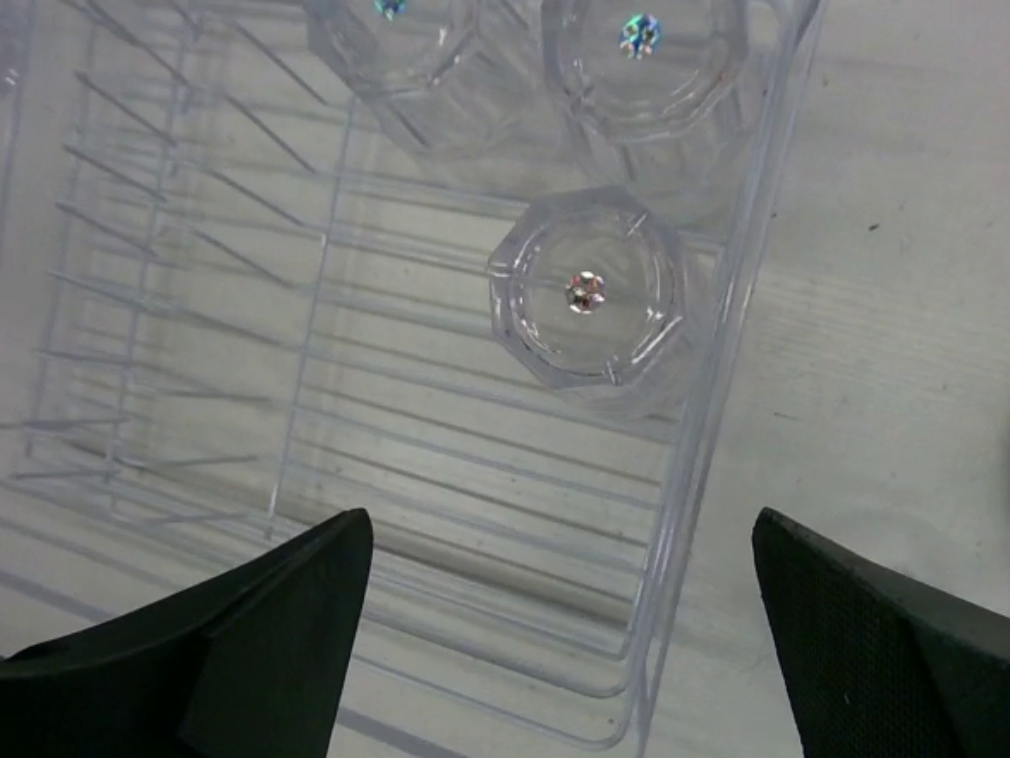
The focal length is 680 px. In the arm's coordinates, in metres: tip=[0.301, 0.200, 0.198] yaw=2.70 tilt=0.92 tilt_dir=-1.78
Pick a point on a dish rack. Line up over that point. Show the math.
Dish rack: at (249, 287)
Spot straight below the gripper: (668, 464)
Offset right in the picture ~ -0.231 m
Offset up in the picture ~ 0.095 m
Picture right, in the arm's axes = (cos(yaw), sin(yaw)) = (cos(2.70), sin(2.70)) = (-0.904, 0.427)
Picture up, in the arm's axes = (-sin(yaw), cos(yaw)) = (-0.427, -0.904)
Move = offset right * picture right + offset up * picture up = -0.231 * (-0.904, 0.427) + 0.095 * (-0.427, -0.904) = (0.168, -0.185) m
New position = tip + move = (0.301, 0.200) + (0.168, -0.185) = (0.469, 0.015) m
Distance to move = sqrt(0.168**2 + (-0.185)**2) = 0.250 m
Already lined up (within 0.02 m)? 0.250 >= 0.02, so no
